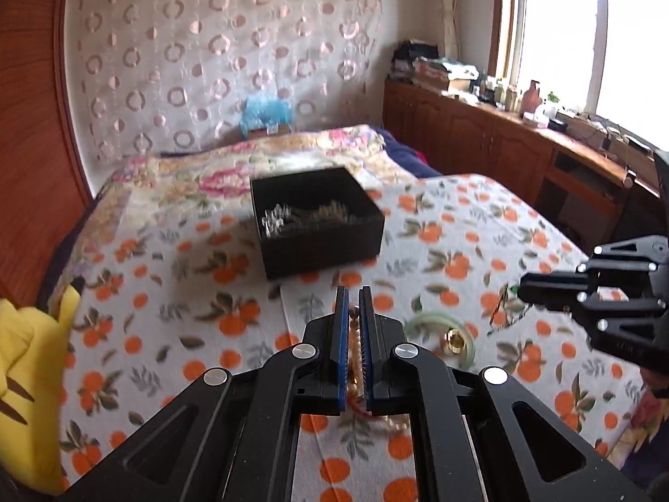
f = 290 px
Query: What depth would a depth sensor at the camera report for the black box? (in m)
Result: 0.284
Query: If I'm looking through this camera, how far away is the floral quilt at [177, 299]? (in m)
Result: 0.246
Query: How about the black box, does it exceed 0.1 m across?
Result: Yes
